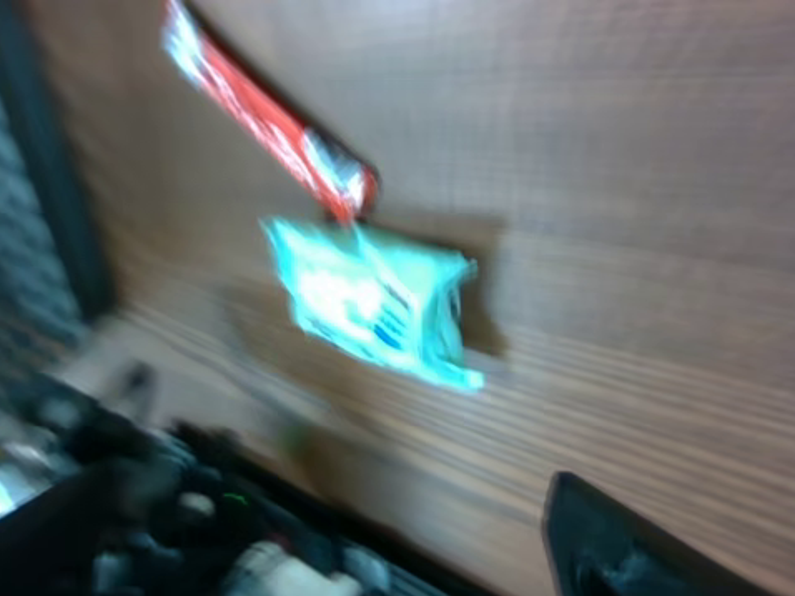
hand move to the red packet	Right by 0.4cm / up by 1.3cm / forward by 20.5cm
